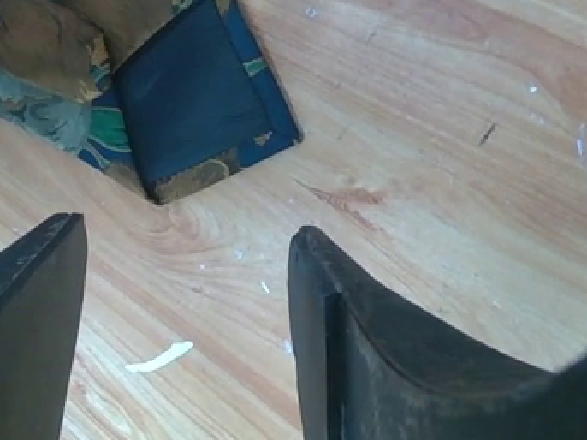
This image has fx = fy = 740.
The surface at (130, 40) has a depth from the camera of 24.7 centimetres.
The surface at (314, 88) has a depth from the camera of 23.1 centimetres.
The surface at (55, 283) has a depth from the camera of 12.0 centimetres.
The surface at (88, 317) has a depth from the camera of 29.0 centimetres.
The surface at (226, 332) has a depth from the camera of 26.5 centimetres.
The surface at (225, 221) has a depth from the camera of 25.5 centimetres.
